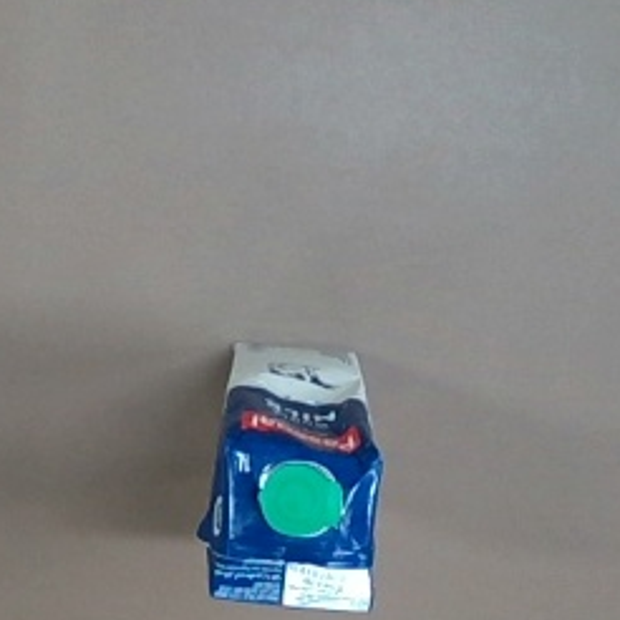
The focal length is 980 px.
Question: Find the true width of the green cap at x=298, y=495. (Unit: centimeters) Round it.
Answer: Around 3 centimeters

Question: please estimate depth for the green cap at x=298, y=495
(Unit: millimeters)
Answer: Around 410 millimeters

